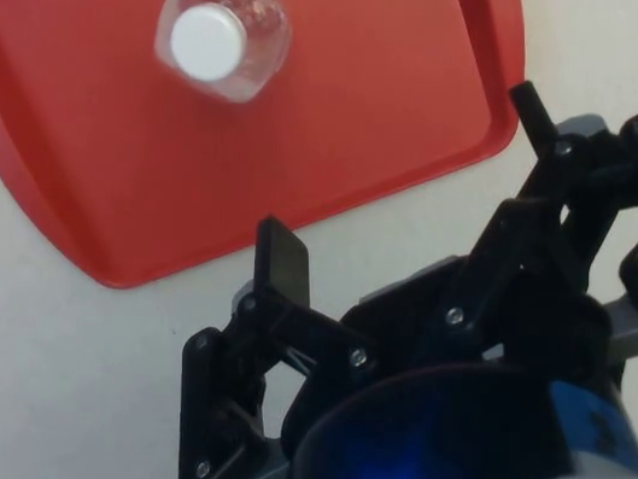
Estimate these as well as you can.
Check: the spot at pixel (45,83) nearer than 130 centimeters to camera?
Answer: Yep.
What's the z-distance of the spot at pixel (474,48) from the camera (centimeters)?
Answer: Around 54.3 centimeters.
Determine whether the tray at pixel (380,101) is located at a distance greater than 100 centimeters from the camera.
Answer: Nope.
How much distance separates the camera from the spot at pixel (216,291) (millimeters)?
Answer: Approximately 606 millimeters.
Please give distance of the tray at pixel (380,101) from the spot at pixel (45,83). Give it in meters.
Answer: About 0.250 meters, straight-line.
